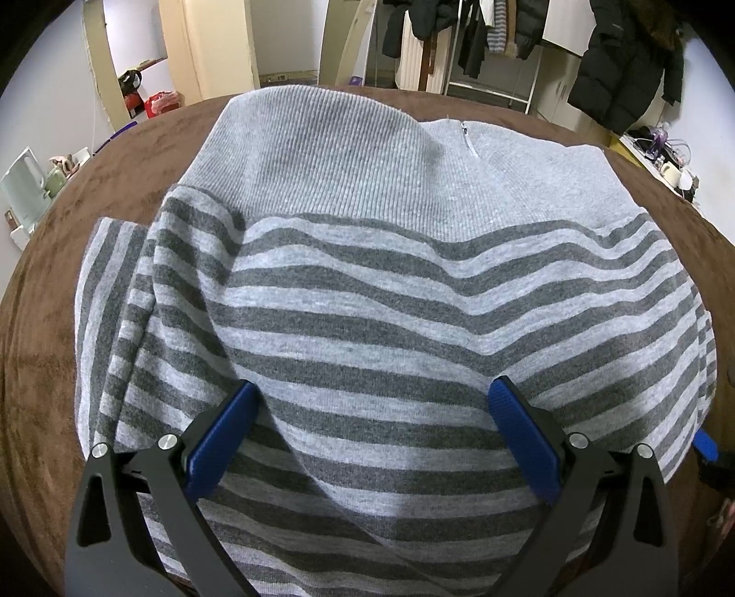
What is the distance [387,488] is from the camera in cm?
8.8

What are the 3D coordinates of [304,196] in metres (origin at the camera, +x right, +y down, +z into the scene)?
(-0.033, -0.055, 0.135)

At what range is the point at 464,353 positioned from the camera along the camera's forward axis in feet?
0.386

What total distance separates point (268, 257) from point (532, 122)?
400 millimetres

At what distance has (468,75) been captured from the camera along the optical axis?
3.773 ft

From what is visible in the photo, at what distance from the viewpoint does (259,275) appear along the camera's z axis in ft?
0.400

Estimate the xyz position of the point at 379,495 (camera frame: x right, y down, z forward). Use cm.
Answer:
(0.4, 7.2, 8.8)

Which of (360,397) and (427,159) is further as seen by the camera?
(427,159)

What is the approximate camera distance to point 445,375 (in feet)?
0.356

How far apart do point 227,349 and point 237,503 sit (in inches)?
2.71

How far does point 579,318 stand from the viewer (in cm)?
11.2

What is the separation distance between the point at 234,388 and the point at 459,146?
0.194m

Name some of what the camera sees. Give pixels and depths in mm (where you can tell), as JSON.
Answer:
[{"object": "white kettle", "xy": [23, 188]}, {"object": "grey striped sweater", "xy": [367, 285], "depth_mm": 123}, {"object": "cluttered shelf", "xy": [662, 155]}, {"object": "brown bed cover", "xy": [137, 155]}, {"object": "short zip", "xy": [468, 142]}]

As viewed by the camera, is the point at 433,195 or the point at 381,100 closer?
the point at 433,195

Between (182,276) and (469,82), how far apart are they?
1941mm

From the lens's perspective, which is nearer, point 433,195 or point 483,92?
point 433,195

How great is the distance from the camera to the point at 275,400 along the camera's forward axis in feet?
0.347

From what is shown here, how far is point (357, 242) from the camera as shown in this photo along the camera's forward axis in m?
0.132
